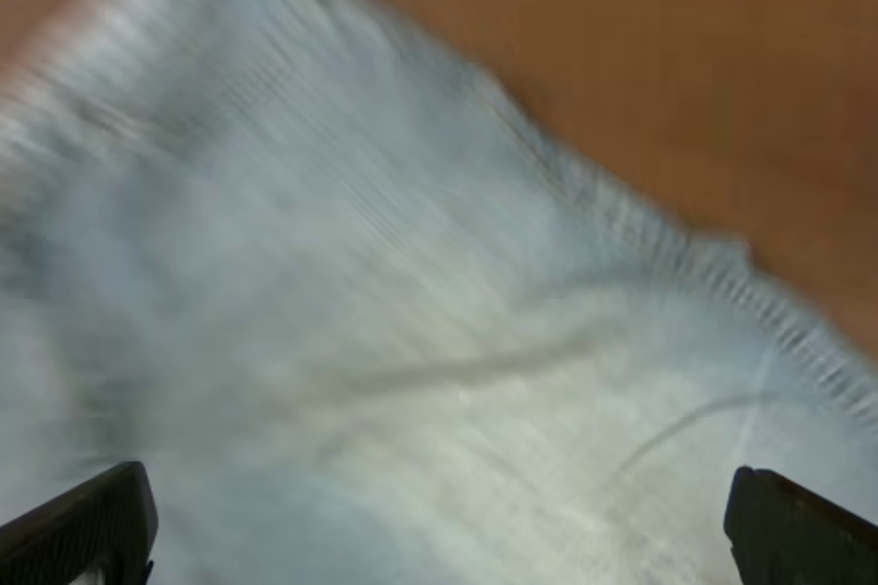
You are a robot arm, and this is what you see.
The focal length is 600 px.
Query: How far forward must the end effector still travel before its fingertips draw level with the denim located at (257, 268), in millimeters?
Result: 164 millimeters
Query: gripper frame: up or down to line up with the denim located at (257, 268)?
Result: down
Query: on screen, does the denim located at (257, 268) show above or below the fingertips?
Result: above
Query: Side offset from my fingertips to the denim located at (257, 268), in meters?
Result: 0.086 meters to the left
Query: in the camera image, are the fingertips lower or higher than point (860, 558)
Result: higher
